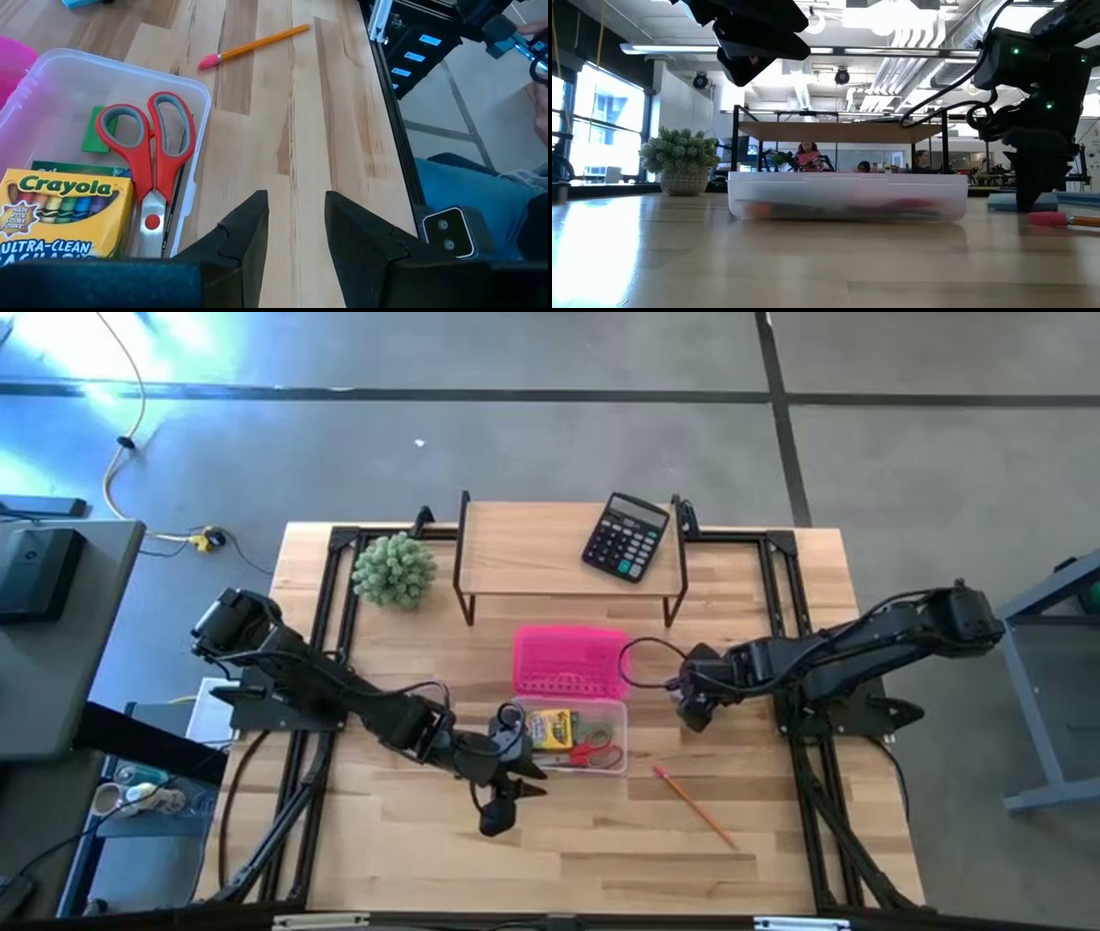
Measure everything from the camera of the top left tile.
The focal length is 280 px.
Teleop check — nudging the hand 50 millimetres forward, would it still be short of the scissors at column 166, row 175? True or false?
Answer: true
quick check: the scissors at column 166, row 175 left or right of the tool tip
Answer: For the scissors at column 166, row 175, it's left.
